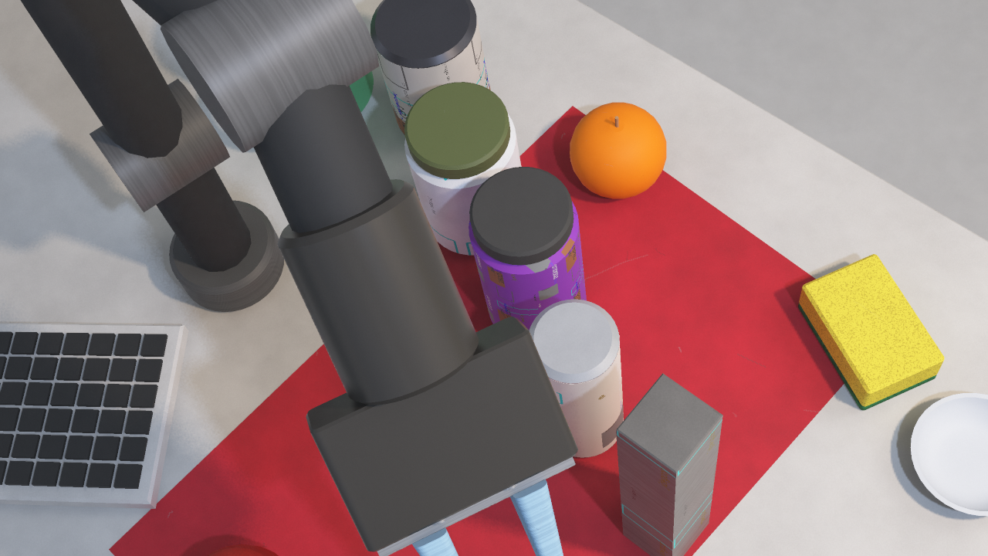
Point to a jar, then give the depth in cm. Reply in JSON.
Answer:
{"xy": [457, 154], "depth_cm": 83.6}

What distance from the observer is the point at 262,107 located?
1.618ft

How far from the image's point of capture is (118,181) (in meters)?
0.998

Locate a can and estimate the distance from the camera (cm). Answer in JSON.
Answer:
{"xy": [426, 48], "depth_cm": 88.7}

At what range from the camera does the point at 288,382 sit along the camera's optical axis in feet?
2.970

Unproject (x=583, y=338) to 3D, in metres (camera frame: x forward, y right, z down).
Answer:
(0.750, 0.051, 0.035)

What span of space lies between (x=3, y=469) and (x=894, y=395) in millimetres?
591

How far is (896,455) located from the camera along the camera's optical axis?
83.6cm

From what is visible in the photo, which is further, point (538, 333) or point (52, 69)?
point (52, 69)

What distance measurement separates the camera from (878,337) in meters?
0.840

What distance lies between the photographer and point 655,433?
26.01 inches

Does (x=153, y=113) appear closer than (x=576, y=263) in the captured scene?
Yes

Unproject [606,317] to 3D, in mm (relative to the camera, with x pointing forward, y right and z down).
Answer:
(755, 65, 23)

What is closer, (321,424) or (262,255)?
(321,424)

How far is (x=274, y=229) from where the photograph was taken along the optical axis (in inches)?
36.91

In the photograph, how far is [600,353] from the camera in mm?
744

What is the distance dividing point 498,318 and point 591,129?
14.7 centimetres

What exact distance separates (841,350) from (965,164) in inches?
47.21

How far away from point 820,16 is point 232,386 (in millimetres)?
1440
